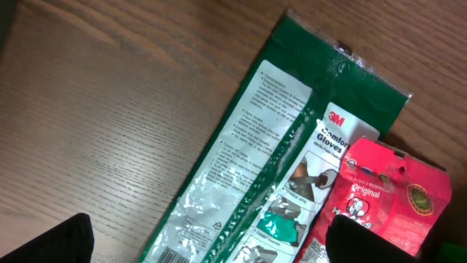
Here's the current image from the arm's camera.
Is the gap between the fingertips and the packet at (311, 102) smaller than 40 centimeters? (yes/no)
Yes
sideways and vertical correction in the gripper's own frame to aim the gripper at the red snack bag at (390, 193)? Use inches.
Right: 6.3 inches and down: 3.5 inches
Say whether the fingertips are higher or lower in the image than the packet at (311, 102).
Lower
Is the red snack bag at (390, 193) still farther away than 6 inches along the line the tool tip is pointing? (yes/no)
No
